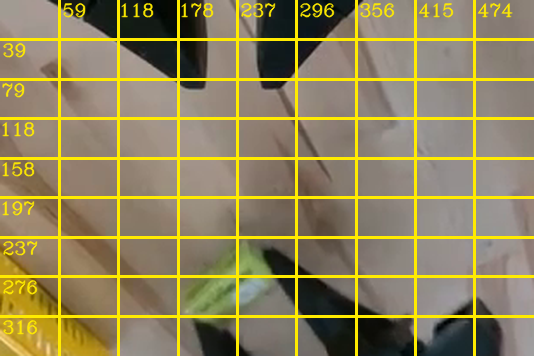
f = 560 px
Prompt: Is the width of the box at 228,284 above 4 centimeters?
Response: No.

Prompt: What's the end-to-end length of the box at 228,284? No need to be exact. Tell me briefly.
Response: 5 centimeters, roughly.

